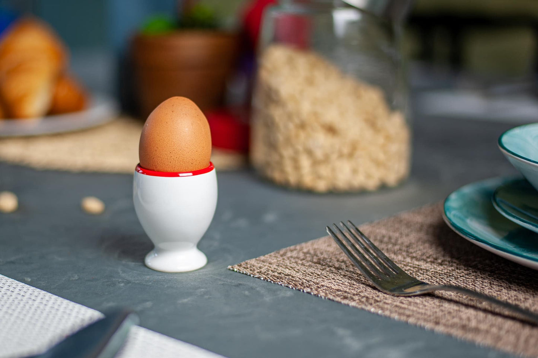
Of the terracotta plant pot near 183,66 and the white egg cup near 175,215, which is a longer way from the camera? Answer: terracotta plant pot
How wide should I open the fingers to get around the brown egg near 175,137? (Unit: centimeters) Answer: 4.4
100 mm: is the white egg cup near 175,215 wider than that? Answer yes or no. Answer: No
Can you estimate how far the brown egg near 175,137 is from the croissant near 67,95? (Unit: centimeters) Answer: 44.5
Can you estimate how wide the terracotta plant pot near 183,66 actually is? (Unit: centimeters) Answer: 10.8
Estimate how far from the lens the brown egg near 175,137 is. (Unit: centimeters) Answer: 52.1
